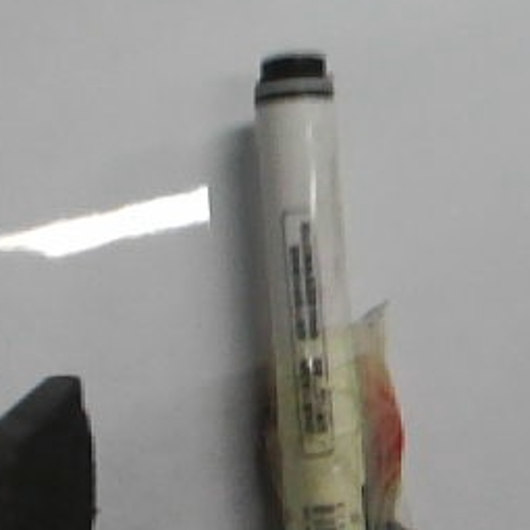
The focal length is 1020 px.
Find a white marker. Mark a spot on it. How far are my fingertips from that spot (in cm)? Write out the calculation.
Where the fingertips would meet: pixel (365, 453), depth ≈ 11.6 cm
White marker: pixel (319, 395), depth ≈ 18.5 cm
Forward = object depth − fingertip depth = 18.5 − 11.6 = 6.9 cm
Right of the fingertips ≈ -0.9 cm
Down from the fingertips ≈ 0.9 cm
Distance = √(forward² + right² + down²) = √(6.9² + (-0.9)² + 0.9²) = 7.0 cm
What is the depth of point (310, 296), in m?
0.186
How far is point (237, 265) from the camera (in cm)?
20.6
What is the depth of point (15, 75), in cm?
19.0
